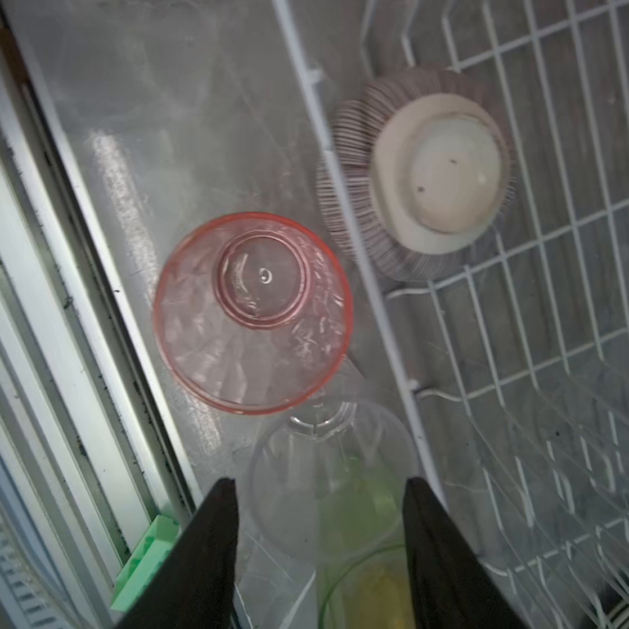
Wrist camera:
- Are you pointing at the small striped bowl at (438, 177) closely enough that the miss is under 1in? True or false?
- false
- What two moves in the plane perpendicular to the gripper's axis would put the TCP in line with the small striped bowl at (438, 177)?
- 5.2cm right / 5.0cm up
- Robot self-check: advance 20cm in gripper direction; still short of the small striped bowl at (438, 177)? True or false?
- false
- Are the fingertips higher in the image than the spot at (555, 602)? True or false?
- true
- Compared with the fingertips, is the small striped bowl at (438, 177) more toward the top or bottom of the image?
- top
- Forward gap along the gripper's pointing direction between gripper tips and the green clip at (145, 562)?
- approximately 8.7cm
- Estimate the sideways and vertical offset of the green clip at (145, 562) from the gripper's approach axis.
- 12.0cm left / 18.4cm down
